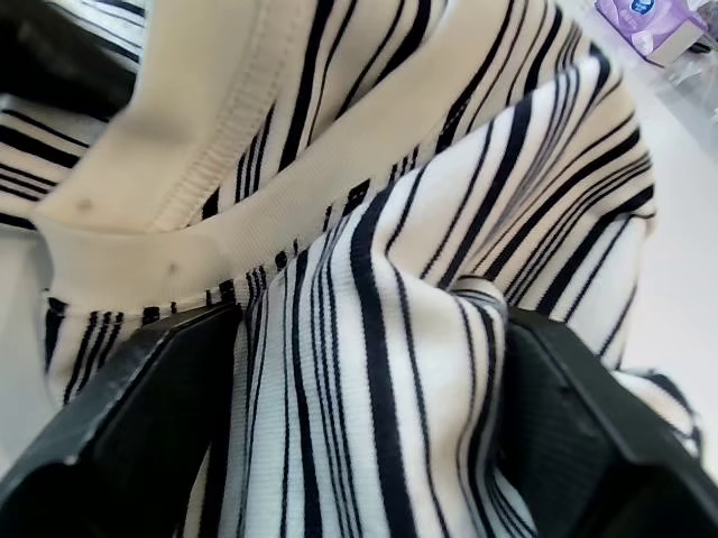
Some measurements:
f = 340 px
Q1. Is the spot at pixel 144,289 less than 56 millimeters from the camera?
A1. Nope.

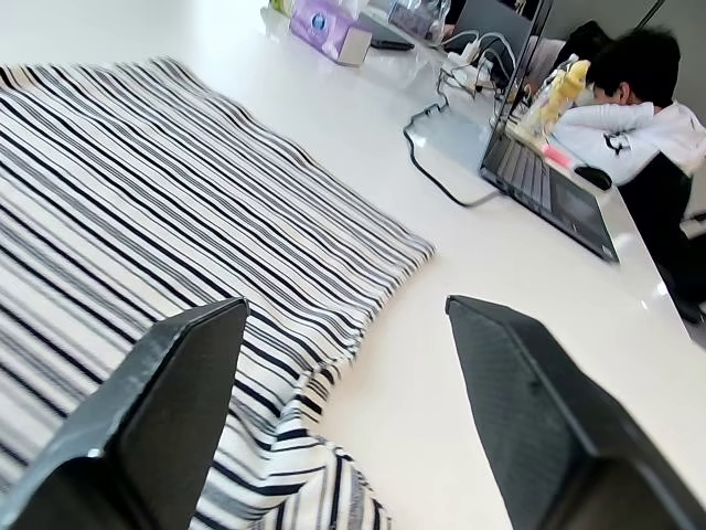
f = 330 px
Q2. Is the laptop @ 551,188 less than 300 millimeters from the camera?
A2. Nope.

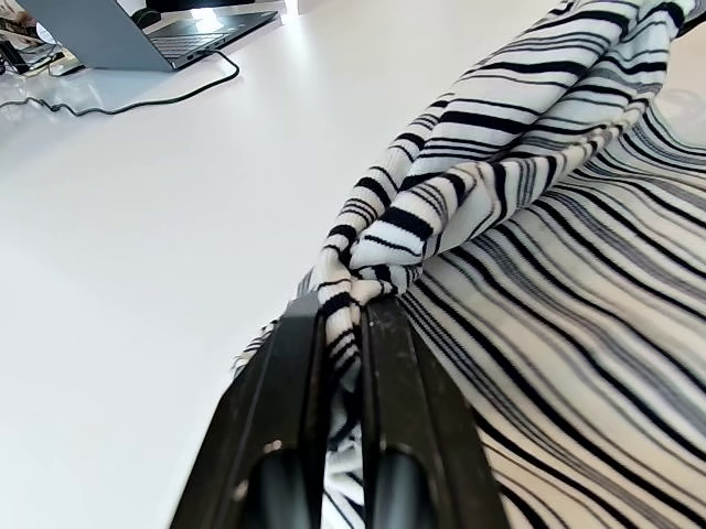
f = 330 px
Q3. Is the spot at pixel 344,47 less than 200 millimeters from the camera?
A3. Nope.

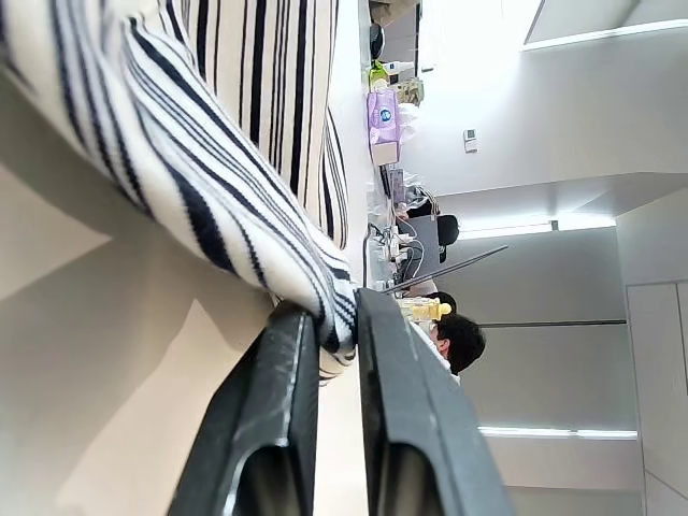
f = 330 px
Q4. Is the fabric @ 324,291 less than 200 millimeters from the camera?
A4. Yep.

